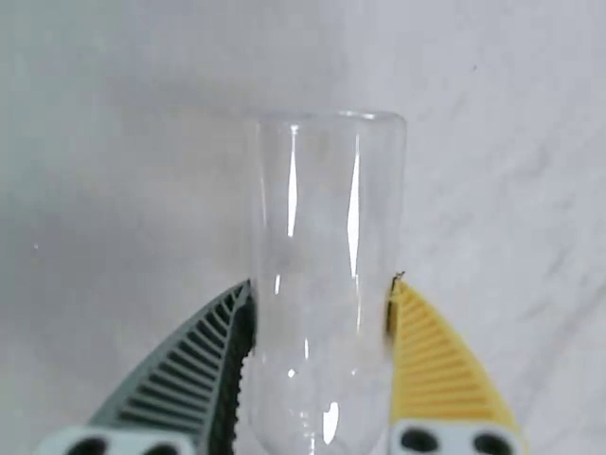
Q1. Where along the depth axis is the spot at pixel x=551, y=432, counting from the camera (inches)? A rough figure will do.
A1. Close to 7 in.

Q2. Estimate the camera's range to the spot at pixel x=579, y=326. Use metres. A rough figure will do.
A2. 0.17 m or so.

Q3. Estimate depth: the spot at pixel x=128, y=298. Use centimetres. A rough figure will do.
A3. It's roughly 16 cm from the lens.

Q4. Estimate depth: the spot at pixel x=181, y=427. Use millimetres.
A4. Somewhere near 86 mm.

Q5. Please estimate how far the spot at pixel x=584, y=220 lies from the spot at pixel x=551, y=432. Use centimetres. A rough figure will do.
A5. Somewhere around 9 cm.

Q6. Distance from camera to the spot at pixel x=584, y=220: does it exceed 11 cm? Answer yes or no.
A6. Yes.

